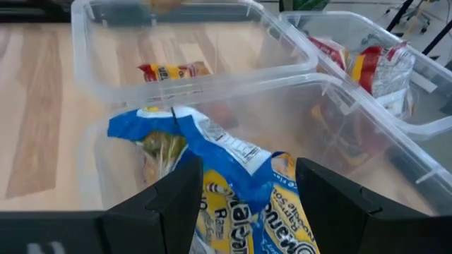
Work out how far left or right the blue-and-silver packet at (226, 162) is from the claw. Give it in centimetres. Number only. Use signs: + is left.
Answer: +1.1
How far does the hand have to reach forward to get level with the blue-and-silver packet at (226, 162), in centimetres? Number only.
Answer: 2.0
